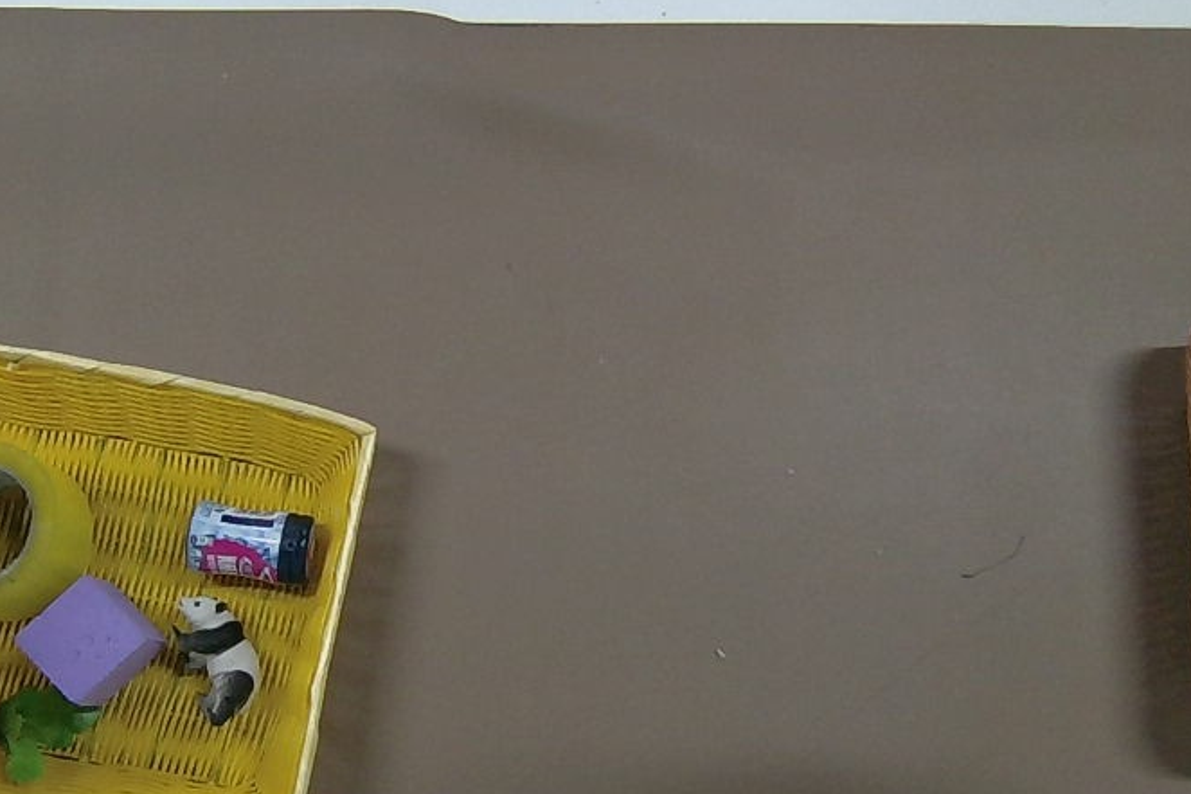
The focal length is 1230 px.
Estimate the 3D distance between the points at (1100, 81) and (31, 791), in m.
0.92
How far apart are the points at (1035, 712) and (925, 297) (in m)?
0.30
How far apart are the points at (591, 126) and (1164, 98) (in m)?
0.43
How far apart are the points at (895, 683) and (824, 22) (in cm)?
49.6
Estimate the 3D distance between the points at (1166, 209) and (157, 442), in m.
0.76
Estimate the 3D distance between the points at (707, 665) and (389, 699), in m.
0.22
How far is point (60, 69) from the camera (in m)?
0.93
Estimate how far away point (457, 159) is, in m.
0.92
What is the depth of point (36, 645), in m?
0.80
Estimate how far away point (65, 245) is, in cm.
89.8
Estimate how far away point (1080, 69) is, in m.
0.93
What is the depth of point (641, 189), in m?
0.92
